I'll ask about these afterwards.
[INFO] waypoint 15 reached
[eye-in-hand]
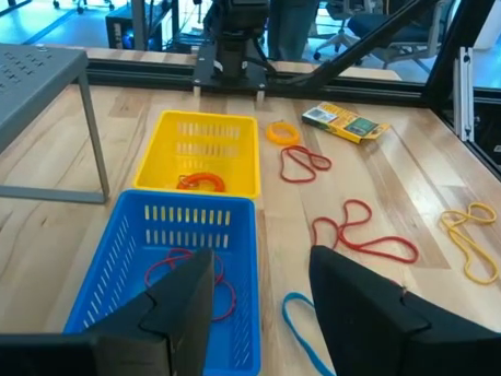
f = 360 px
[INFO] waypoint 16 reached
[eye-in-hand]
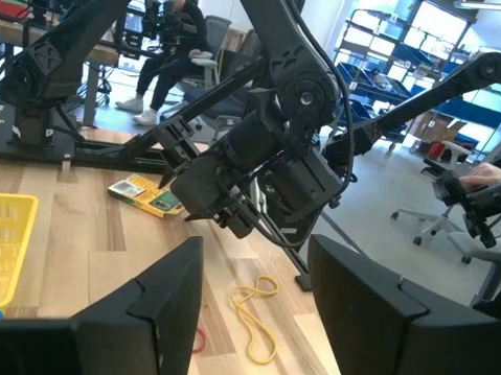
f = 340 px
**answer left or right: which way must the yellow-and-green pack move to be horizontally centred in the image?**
right

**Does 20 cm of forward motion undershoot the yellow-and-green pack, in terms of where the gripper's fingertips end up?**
Yes.

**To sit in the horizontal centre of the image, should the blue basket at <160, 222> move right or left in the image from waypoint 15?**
right

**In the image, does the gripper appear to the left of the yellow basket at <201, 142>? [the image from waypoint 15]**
No.

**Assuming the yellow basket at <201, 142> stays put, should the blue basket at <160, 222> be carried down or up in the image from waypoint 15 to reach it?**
up

